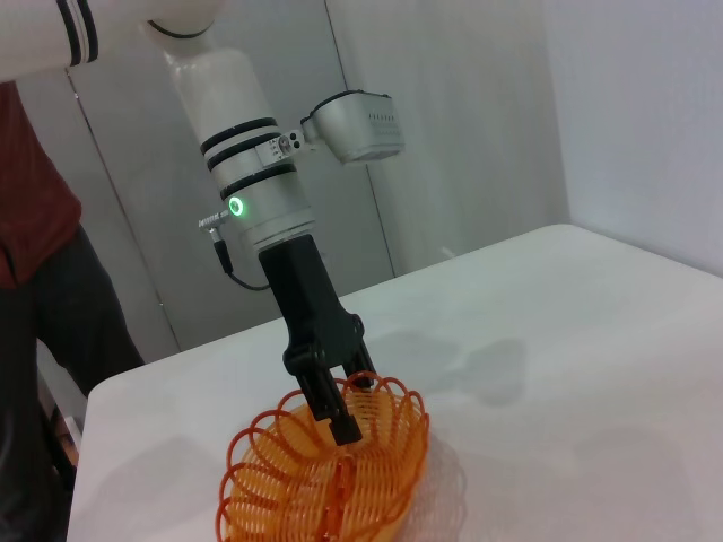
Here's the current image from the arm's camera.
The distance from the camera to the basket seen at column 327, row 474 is 17.4 in.
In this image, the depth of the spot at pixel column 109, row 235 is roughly 72.2 in.
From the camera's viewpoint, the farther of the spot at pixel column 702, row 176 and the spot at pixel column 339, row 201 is the spot at pixel column 339, row 201.
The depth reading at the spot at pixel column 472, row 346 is 25.1 in.
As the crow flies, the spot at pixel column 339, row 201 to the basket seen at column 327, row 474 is 61.4 in.
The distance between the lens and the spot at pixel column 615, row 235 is 30.9 in.
